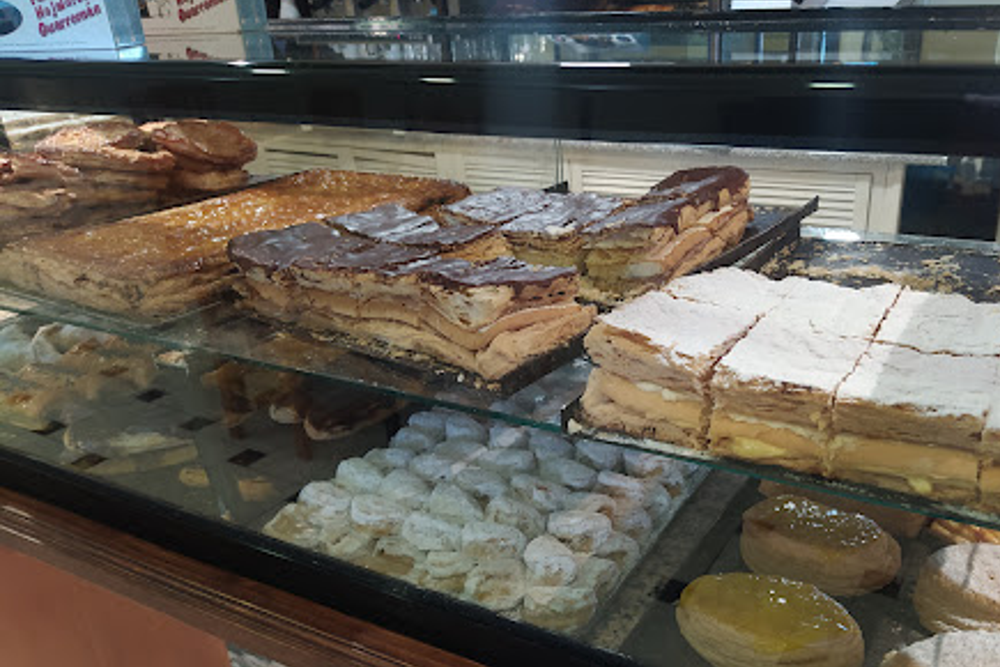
distance from the millefeuille pastry at (410, 293) to the stack of pastry at (490, 516) is roughly 0.168 metres
Of the round yellow-glazed pastry at (771, 633) and the stack of pastry at (490, 516), the one in front from the camera's view is the round yellow-glazed pastry.
